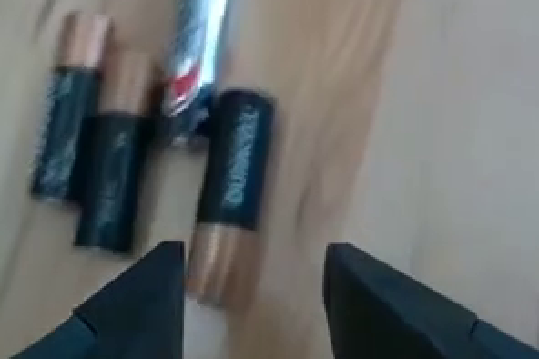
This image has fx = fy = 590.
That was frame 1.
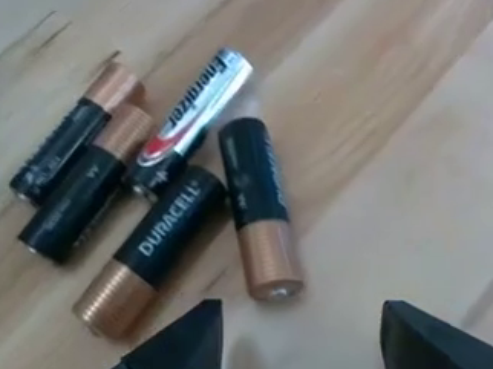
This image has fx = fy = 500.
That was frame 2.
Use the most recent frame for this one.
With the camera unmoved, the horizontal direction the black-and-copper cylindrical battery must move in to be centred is right.
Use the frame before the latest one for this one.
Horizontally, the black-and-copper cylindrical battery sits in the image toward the left.
